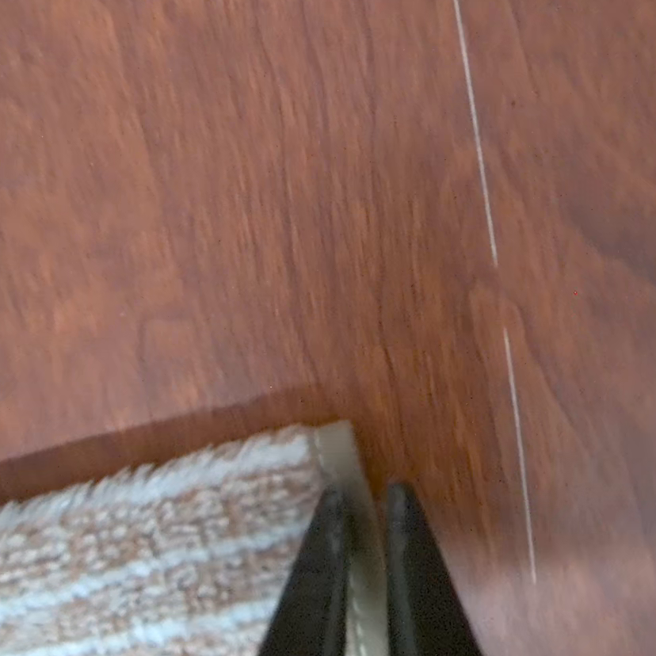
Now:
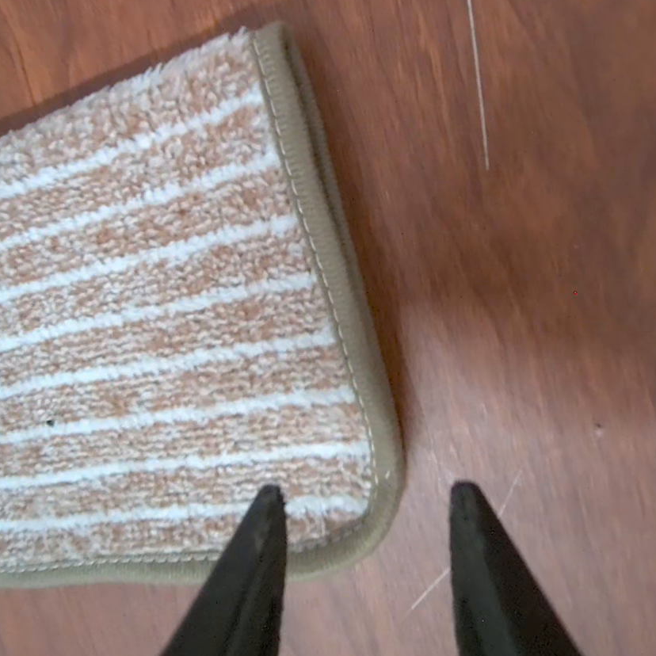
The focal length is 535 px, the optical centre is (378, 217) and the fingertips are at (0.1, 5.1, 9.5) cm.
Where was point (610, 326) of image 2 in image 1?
out of view
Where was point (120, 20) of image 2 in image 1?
[66, 372]
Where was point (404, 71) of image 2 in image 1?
[437, 467]
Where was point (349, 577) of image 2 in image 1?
out of view
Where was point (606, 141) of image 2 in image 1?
out of view
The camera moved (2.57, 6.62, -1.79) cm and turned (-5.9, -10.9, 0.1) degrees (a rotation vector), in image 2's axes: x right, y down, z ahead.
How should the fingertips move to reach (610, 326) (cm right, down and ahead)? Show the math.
In image 1: out of view, so can't triangulate
Depth by eye ≈ 11.9 cm
Right of the camera = (x - centre x) × depth / focal length = (610 - 378) × 11.9 / 535 = 5.2 cm
Down from the camera = (y - centre y) × depth / focal length = (326 - 217) × 11.9 / 535 = 2.4 cm
From the fingertips = (right, down, depth) - fingertips = (5.2, 2.4, 11.9) - (0.1, 5.1, 9.5) = (5.1, -2.7, 2.4) cm
Would the fingertips close on that exact spot? no
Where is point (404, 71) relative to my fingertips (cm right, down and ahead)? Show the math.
In image 1: (437, 467)
Lens distortion: small
Without the rotation = (437, 467) rotated by (5.9, 10.9, -0.1) degrees = (539, 411)
Parallax in y = 411 - 71 = 340 px
Pixels from centre = 411 - 217 = 194 px
Depth = (focal length × move down - pixels from centre × move ahead) / parallax = (535 × 6.62 - 194 × (-1.79)) / 340 = (3541.7 - (-347.26)) / 340 = 3888.96 / 340 = 11.4 cm
Right of the camera ≈ 0.6 cm
Down from the camera ≈ -2.9 cm
From the fingertips = (right, down, depth) - fingertips = (0.6, -2.9, 11.4) - (0.1, 5.1, 9.5) = (0.5, -8.0, 1.9) cm
Would the fingertips close on that exact spot? no
